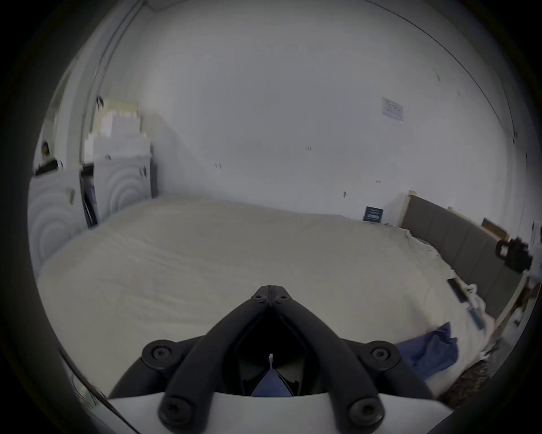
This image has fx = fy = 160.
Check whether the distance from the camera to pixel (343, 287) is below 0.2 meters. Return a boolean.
false

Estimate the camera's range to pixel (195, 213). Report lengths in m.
About 0.830 meters.

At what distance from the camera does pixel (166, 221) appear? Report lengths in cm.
Somewhere near 68.3 centimeters.

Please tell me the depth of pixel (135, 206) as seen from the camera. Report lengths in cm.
It's roughly 77.6 centimeters from the lens.

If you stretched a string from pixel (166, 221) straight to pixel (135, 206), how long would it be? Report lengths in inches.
Close to 14.3 inches.

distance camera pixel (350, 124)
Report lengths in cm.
94.8 centimeters from the camera.

